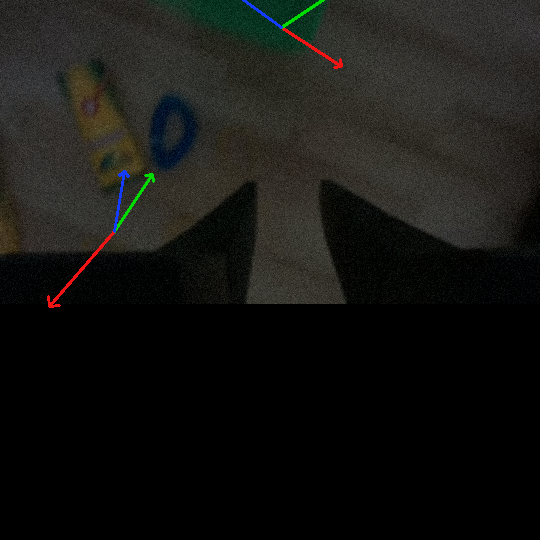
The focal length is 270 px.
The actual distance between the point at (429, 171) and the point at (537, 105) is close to 10 cm.
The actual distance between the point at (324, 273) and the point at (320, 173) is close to 9 cm.
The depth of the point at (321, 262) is 24 cm.
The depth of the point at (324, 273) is 24 cm.
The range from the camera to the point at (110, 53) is 23 cm.
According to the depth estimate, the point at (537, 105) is 23 cm from the camera.
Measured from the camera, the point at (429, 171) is 23 cm away.
